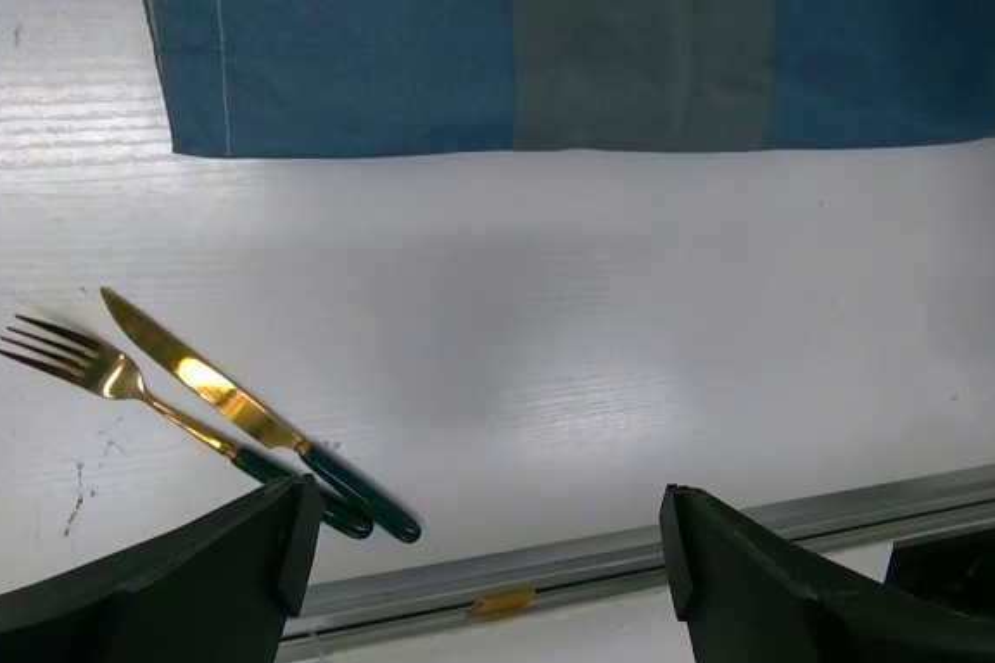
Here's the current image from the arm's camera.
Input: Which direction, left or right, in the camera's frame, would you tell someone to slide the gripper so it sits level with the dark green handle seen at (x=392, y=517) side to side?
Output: Left.
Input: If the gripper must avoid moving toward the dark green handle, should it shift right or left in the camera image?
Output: Right.
